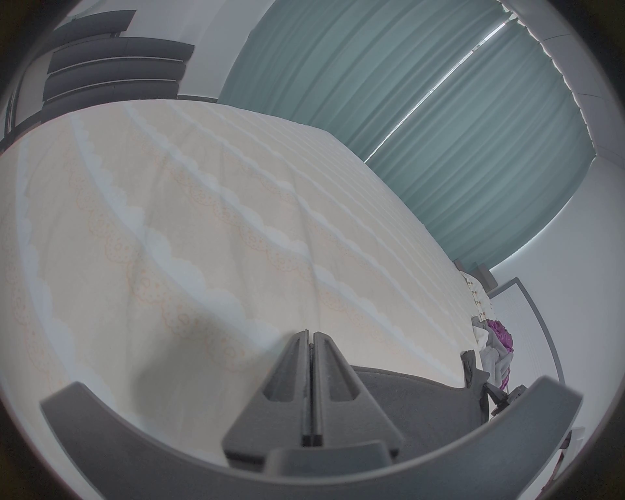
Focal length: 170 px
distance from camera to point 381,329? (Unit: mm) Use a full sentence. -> The range from the camera to point 381,329 is 153 mm.
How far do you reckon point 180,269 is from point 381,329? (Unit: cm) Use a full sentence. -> The straight-line distance between point 180,269 and point 381,329 is 17.7 cm.
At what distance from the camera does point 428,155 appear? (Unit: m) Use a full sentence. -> Looking through the camera, point 428,155 is about 1.067 m away.
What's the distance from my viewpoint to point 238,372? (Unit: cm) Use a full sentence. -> The distance from the camera to point 238,372 is 7.0 cm.
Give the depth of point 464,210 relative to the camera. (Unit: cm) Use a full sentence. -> Point 464,210 appears at a camera distance of 116.1 cm.
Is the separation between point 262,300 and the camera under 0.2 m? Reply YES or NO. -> YES
